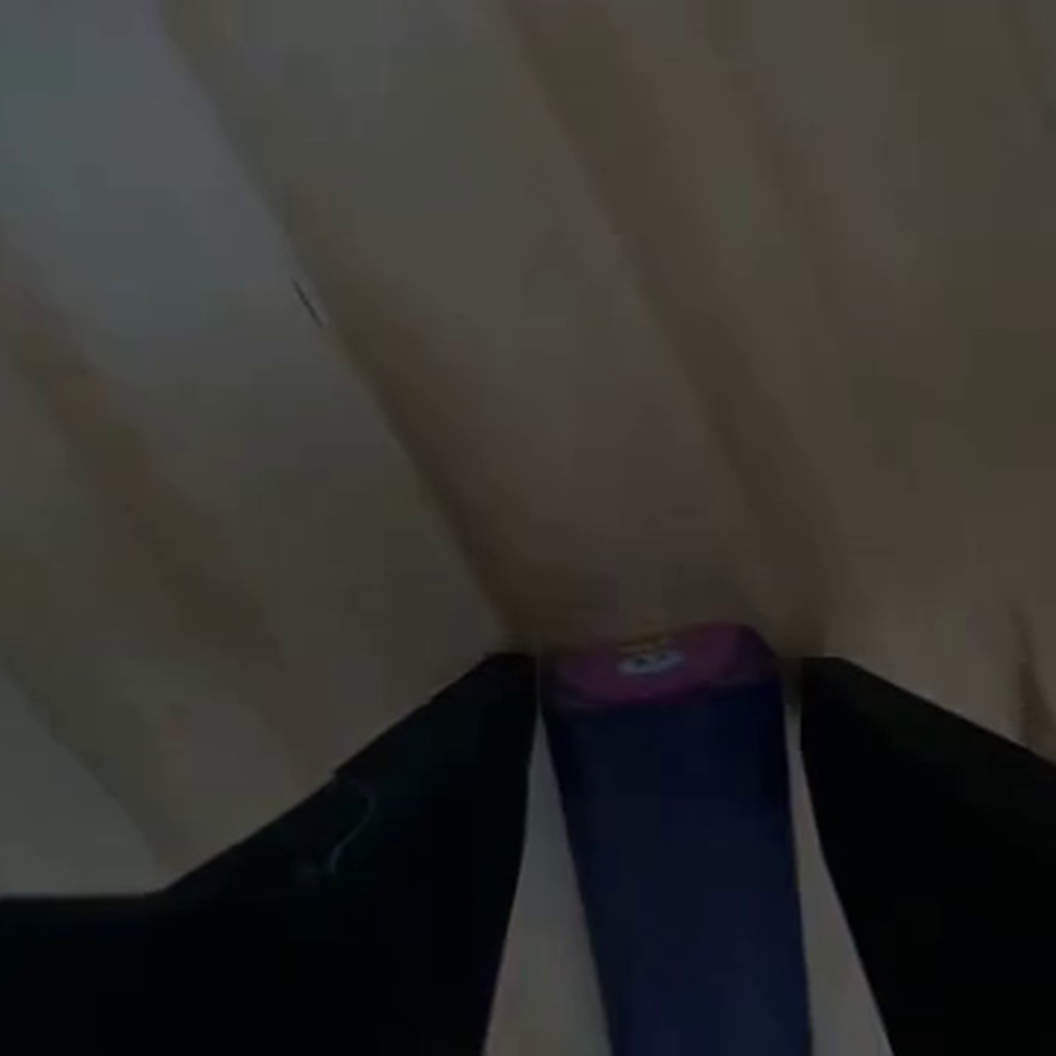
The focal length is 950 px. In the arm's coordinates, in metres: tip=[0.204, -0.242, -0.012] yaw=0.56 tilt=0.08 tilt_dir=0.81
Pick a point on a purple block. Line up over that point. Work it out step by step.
Purple block: pixel (652, 770)
Going straight down, the gripper lands at: (667, 695)
Offset right in the image ≈ -0.004 m
Offset up in the image ≈ -0.002 m
Image right, in the arm's axes = (cos(yaw), sin(yaw)) = (cos(0.56), sin(0.56)) = (0.847, 0.531)
Image up, in the arm's axes = (-sin(yaw), cos(yaw)) = (-0.531, 0.847)
Move = offset right × image right + offset up × image up = -0.004 × (0.847, 0.531) + (-0.002) × (-0.531, 0.847) = (-0.002, -0.004) m
Target = tip + move = (0.204, -0.242) + (-0.002, -0.004) = (0.202, -0.246) m
Length of the move = √((-0.002)² + (-0.004)²) = 0.004 m
Lined up to begin with (within 0.02 m)? 0.004 < 0.02, so yes
